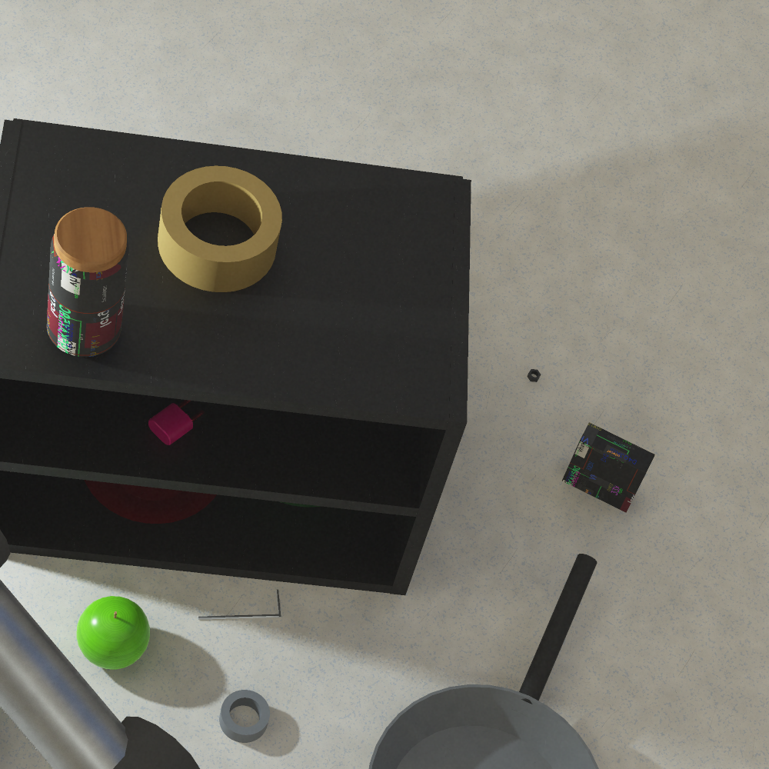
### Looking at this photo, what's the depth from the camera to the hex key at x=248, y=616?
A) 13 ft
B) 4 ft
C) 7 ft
C)

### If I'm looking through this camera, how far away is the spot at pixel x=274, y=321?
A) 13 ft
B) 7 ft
B)

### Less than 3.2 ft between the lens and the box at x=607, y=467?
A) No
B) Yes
A)

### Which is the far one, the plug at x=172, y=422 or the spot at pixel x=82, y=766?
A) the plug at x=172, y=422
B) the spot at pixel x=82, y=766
A)

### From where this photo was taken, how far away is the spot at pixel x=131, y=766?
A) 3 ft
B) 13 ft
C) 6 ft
C)

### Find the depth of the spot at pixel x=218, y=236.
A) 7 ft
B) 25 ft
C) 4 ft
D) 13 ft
A)

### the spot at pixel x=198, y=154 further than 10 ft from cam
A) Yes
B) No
B)

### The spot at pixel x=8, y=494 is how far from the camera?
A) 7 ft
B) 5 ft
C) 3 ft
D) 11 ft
A)

